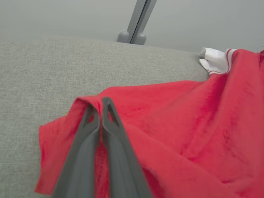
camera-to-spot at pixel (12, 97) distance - 15.8 centimetres
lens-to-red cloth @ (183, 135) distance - 17.9 centimetres
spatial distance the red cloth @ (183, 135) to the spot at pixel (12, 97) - 19.3 centimetres
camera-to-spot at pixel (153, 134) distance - 16.5 centimetres
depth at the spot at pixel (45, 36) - 25.8 centimetres
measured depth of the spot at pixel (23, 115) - 15.0 centimetres
